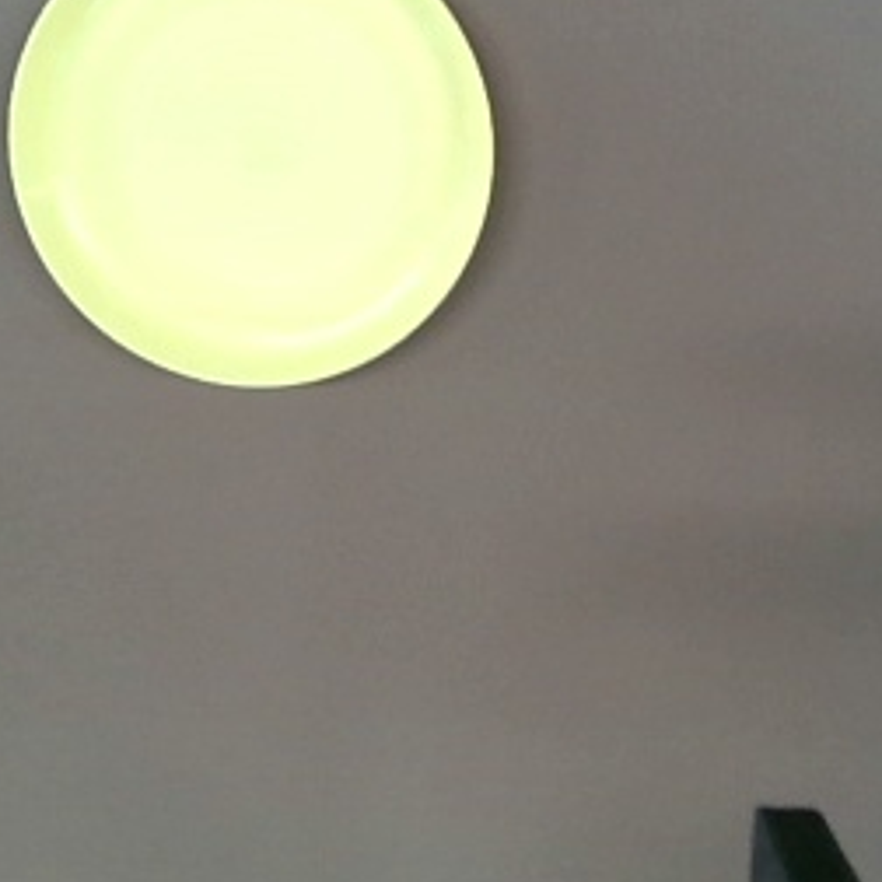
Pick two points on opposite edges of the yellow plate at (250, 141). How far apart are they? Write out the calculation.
Physical span ≈ 18.7 cm
Opposite edges: (8, 145), (491, 145)
Span in the image = 491 - 8 = 483 px
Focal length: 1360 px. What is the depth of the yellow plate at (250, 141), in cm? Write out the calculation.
Depth = focal length × physical span / span in the image = 1360 × 18.7 / 483 = 52.7 cm
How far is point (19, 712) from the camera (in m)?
0.594
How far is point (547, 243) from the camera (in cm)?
54.3
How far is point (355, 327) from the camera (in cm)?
54.2
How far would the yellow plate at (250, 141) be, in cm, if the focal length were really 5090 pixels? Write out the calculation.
Depth = focal length × physical span / span in the image = 5090 × 18.7 / 483 = 197.1 cm
